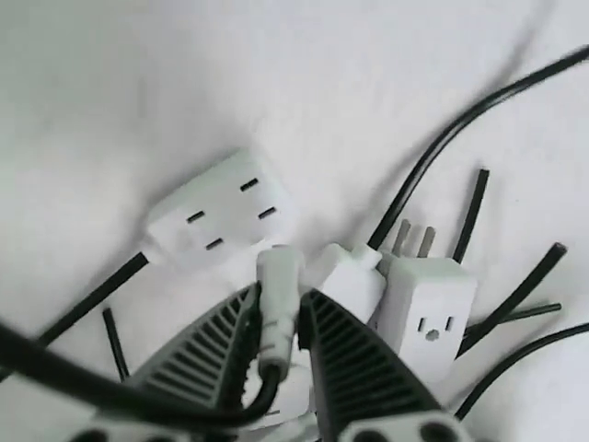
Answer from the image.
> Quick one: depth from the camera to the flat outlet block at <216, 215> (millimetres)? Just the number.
158
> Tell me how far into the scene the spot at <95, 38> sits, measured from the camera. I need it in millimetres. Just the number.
149
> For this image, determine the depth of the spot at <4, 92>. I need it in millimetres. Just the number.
148
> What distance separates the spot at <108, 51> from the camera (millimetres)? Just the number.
151
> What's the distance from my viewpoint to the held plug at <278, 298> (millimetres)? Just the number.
120
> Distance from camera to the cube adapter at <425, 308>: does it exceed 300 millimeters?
No
